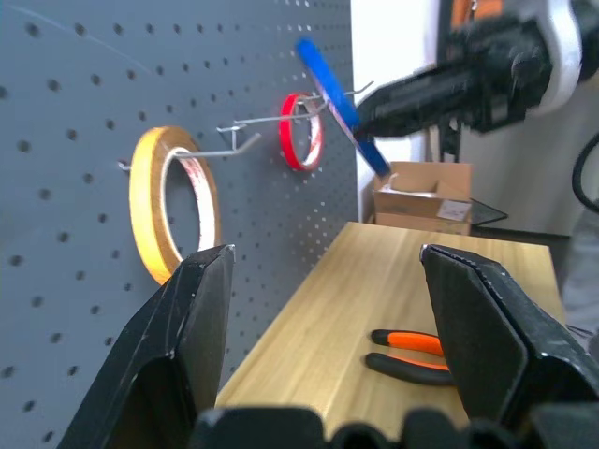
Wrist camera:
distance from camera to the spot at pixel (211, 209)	28.1 cm.
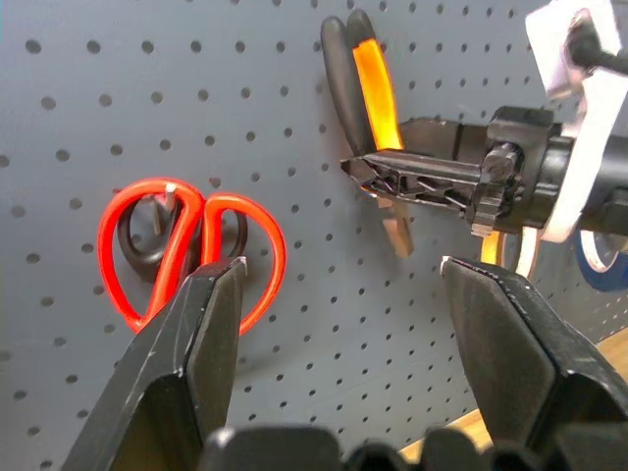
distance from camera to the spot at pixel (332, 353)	30.9 cm.
